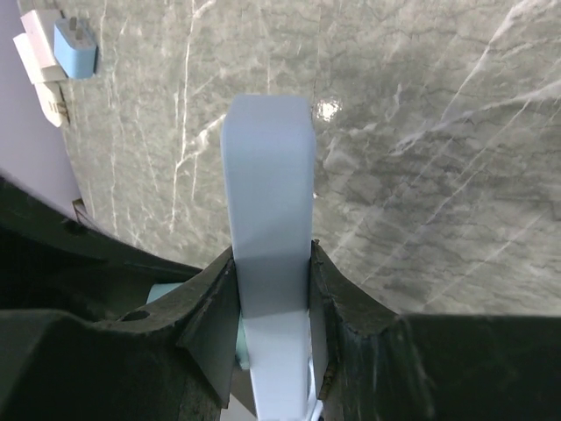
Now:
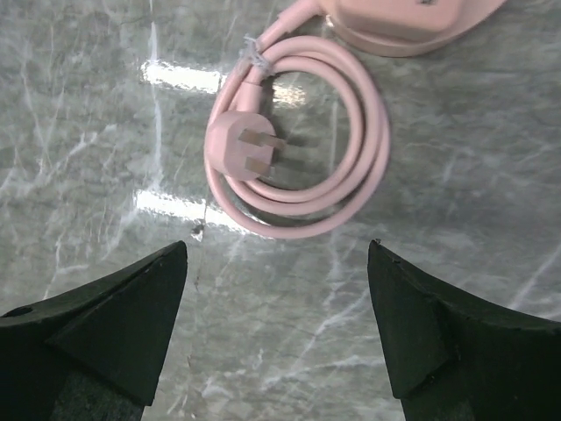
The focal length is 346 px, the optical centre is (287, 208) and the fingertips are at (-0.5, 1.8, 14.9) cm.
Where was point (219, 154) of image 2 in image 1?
out of view
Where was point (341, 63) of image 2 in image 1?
out of view
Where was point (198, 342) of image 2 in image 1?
[320, 85]
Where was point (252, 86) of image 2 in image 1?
out of view
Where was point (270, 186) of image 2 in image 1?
out of view
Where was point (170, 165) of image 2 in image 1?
out of view
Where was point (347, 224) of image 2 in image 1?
out of view
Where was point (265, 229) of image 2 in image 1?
out of view
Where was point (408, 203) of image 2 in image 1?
out of view
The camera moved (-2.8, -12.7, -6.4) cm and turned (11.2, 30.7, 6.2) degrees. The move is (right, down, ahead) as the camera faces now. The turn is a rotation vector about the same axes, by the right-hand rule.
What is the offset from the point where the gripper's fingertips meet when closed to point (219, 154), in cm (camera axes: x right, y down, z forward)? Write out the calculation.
Match in image 1: out of view, so can't triangulate
Estimated depth ≈ 17.4 cm
Right of the camera = (x - centre x) · depth / focal length = (219 - 287) · 17.4 / 346 = -3.4 cm
Down from the camera = (y - centre y) · depth / focal length = (154 - 208) · 17.4 / 346 = -2.7 cm
Offset = (right, down, depth) - fingertips = (-3.4, -2.7, 17.4) - (-0.5, 1.8, 14.9) = (-2.9, -4.5, 2.5) cm
Between the fingers? no
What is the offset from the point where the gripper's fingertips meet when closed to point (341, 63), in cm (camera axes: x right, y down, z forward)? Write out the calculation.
Match in image 1: out of view, so can't triangulate
Estimated depth ≈ 17.5 cm
Right of the camera = (x - centre x) · depth / focal length = (341 - 287) · 17.5 / 346 = 2.7 cm
Down from the camera = (y - centre y) · depth / focal length = (63 - 208) · 17.5 / 346 = -7.3 cm
Offset = (right, down, depth) - fingertips = (2.7, -7.3, 17.5) - (-0.5, 1.8, 14.9) = (3.2, -9.1, 2.6) cm
Between the fingers? no
